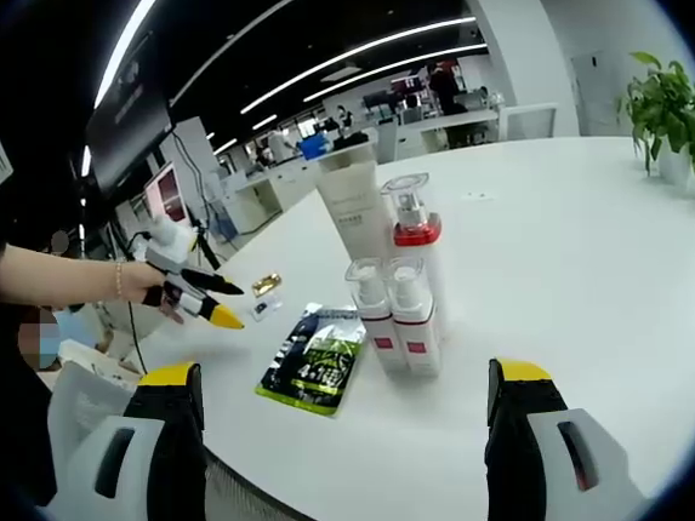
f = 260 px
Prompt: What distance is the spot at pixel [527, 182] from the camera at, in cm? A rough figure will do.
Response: 48

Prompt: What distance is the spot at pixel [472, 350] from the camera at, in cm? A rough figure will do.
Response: 22

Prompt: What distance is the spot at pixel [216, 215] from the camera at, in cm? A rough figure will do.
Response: 363

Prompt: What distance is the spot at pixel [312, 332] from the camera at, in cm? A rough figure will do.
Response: 33

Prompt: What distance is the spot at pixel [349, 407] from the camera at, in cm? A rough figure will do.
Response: 22

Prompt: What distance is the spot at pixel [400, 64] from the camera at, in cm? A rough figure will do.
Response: 382

